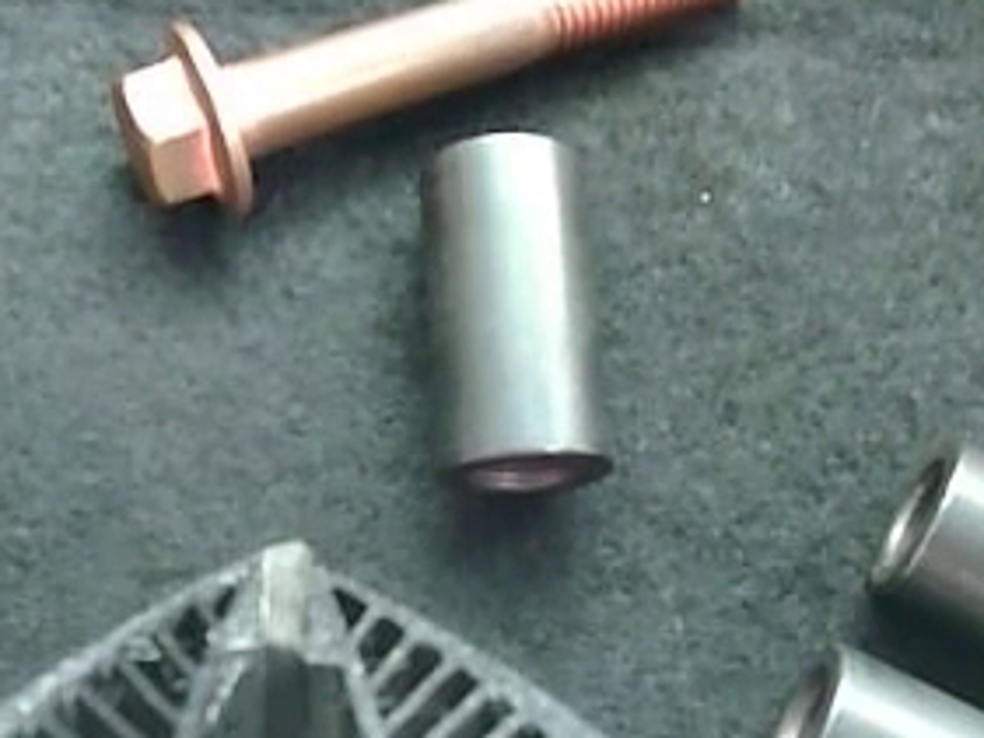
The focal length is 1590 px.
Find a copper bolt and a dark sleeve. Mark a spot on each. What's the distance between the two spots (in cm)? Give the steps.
Copper bolt: at (428, 57), depth ≈ 16.2 cm
Dark sleeve: at (516, 309), depth ≈ 15.5 cm
Offset across the image ≈ 2.7 cm
Depth offset = 16.2 − 15.5 = 0.7 cm
Total distance = √(offset across the image² + depth offset²) = √(2.7² + 0.7²) = 2.8 cm
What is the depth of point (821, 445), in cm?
16.5
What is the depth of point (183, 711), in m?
0.114
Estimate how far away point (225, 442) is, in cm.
15.3
